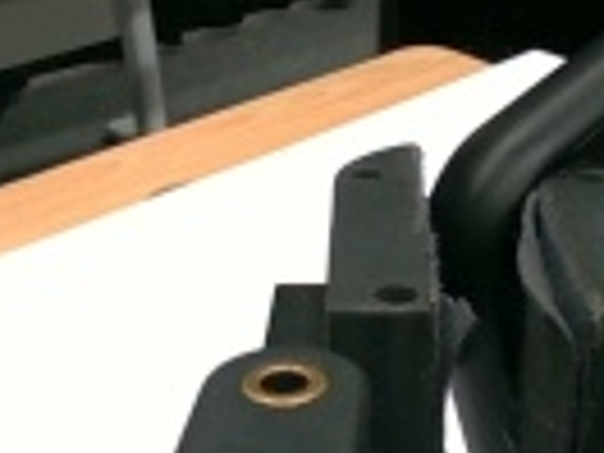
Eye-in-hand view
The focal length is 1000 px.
Q1. In this picture, how far from the camera is the spot at [587, 276]? Answer in a sentence.
A1. The depth is 8.3 cm.

Q2. From where this photo was taken, how far away is the spot at [546, 125]? Tell me briefly.
A2. Estimated at 10.8 cm.

Q3. How much distance separates the camera from the spot at [592, 116]? Answer in a sentence.
A3. It's 11.1 cm away.

Q4. Determine the additional camera distance of the spot at [327, 52] over the spot at [253, 281]. Answer in a sentence.
A4. The gap is 204.0 cm.

Q5. I need to know: is the spot at [148, 226] nearer the camera than the spot at [52, 368] is?
A5. no

